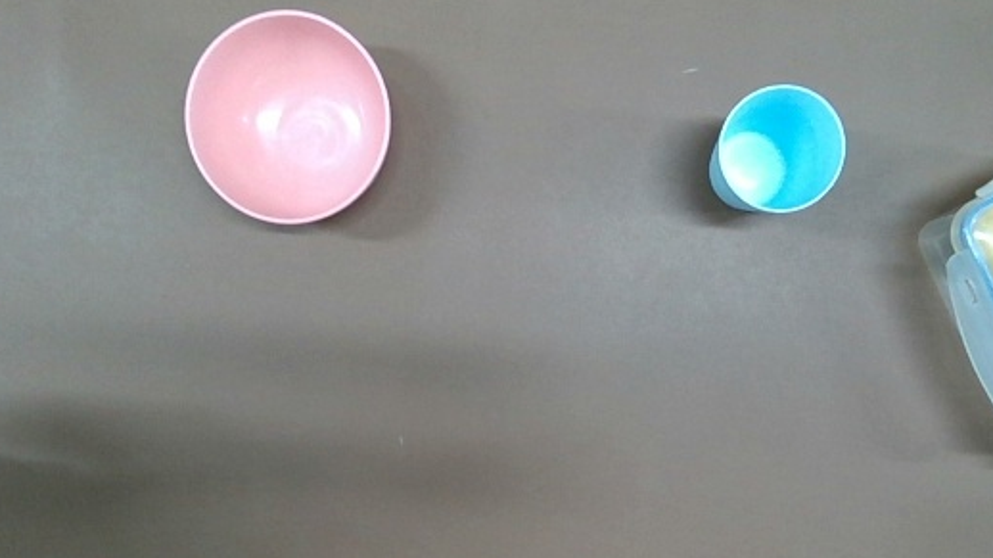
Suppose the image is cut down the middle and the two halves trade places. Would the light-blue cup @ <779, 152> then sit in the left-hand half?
yes

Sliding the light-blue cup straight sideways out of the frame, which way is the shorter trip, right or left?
right

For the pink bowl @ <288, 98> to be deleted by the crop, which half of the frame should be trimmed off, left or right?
left

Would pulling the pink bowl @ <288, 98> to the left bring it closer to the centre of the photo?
no

